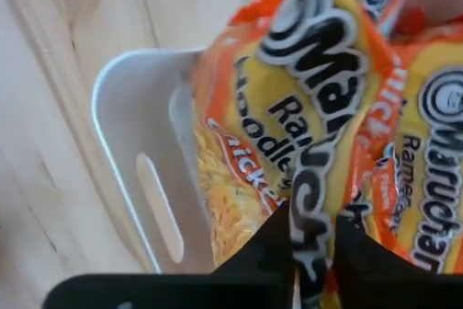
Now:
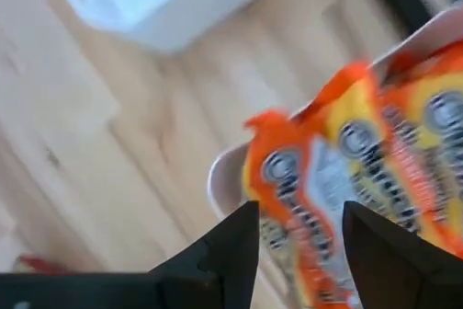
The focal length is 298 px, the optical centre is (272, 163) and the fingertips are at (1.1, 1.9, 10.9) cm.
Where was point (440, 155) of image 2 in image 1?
[419, 150]
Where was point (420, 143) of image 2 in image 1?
[403, 125]
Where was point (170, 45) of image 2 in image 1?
out of view
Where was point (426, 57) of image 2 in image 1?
[443, 22]
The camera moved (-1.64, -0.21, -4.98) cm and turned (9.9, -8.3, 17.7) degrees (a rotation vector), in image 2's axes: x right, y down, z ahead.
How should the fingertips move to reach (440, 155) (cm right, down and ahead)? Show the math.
In image 1: (419, 150)
Lens distortion: small
Without the rotation = (419, 150) rotated by (-9.9, 8.3, -17.7) degrees = (471, 147)
Shift in x = 471 - 440 = 31 px
Pixels from centre = 471 - 272 = 199 px
Depth = (focal length * move right - pixels from centre * move ahead) / shift = (298 * (-1.64) - 199 * (-4.98)) / 31 = (-488.72 - (-991.02)) / 31 = 502.3 / 31 = 16.2 cm
Right of the camera = (x - centre x) * depth / focal length = (440 - 272) * 16.2 / 298 = 9.1 cm
Down from the camera = (y - centre y) * depth / focal length = (155 - 163) * 16.2 / 298 = -0.4 cm
From the fingertips = (right, down, depth) - fingertips = (9.1, -0.4, 16.2) - (1.1, 1.9, 10.9) = (8.0, -2.3, 5.3) cm
Between the fingers? no
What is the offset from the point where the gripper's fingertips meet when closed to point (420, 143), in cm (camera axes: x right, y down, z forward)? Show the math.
In image 1: (403, 125)
Lens distortion: small
Without the rotation = (403, 125) rotated by (-9.9, 8.3, -17.7) degrees = (443, 128)
Shift in x = 443 - 420 = 23 px
Pixels from centre = 443 - 272 = 171 px
Depth = (focal length * move right - pixels from centre * move ahead) / shift = (298 * (-1.64) - 171 * (-4.98)) / 23 = (-488.72 - (-851.58)) / 23 = 362.86 / 23 = 15.8 cm
Right of the camera = (x - centre x) * depth / focal length = (420 - 272) * 15.8 / 298 = 7.8 cm
Down from the camera = (y - centre y) * depth / focal length = (143 - 163) * 15.8 / 298 = -1.1 cm
From the fingertips = (right, down, depth) - fingertips = (7.8, -1.1, 15.8) - (1.1, 1.9, 10.9) = (6.7, -3.0, 4.9) cm
Between the fingers? no
